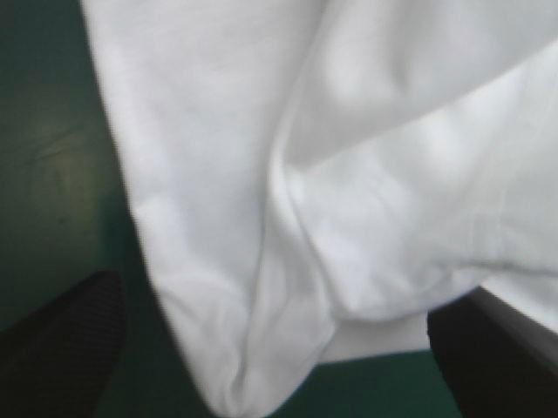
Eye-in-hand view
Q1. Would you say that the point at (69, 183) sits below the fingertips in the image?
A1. no

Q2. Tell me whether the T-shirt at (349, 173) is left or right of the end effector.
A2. right

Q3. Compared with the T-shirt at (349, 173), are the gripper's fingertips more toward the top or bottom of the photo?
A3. bottom

